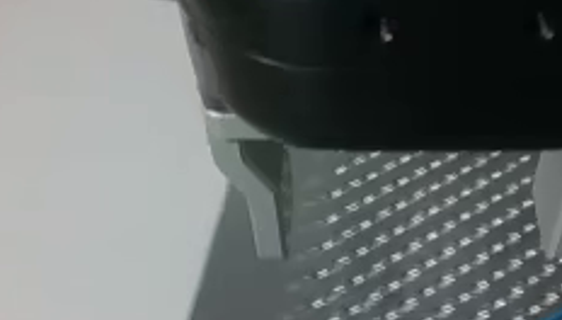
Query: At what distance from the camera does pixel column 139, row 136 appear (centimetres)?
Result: 48.9 centimeters
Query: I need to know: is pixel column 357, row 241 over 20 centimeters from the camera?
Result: yes
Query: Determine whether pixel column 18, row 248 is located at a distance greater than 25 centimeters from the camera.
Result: yes
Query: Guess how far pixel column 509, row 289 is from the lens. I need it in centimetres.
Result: 40.2 centimeters
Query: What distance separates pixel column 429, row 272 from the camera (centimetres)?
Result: 40.6 centimeters
